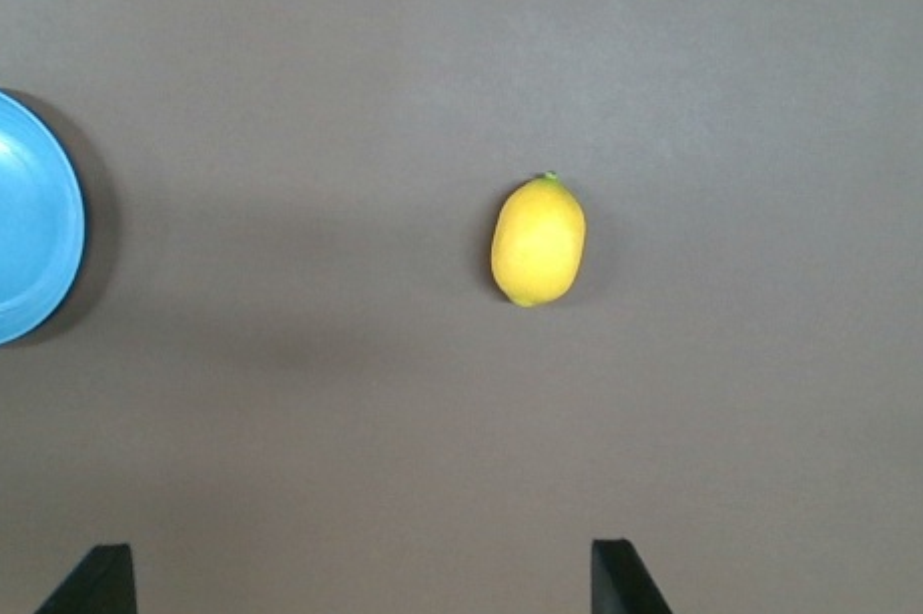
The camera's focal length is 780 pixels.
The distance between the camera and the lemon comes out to 518 mm.
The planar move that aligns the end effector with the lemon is 96 mm to the right and 37 mm up.
